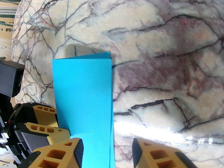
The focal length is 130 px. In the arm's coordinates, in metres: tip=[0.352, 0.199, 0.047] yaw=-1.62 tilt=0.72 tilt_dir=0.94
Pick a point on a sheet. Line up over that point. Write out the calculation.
Sheet: pixel (84, 95)
Where the gripper would land: (136, 122)
Error right in the picture ≈ -0.057 m
Error up in the picture ≈ 0.025 m
Picture right, in the arm's axes = (cos(yaw), sin(yaw)) = (cos(-1.62), sin(-1.62)) = (-0.049, -0.999)
Picture up, in the arm's axes = (-sin(yaw), cos(yaw)) = (0.999, -0.049)
Move = error right * picture right + error up * picture up = -0.057 * (-0.049, -0.999) + 0.025 * (0.999, -0.049) = (0.028, 0.056) m
New position = tip + move = (0.352, 0.199) + (0.028, 0.056) = (0.380, 0.255) m
Distance to move = sqrt(0.028^2 + 0.056^2) = 0.063 m
Lined up already (within 0.02 m)? 0.063 >= 0.02, so no
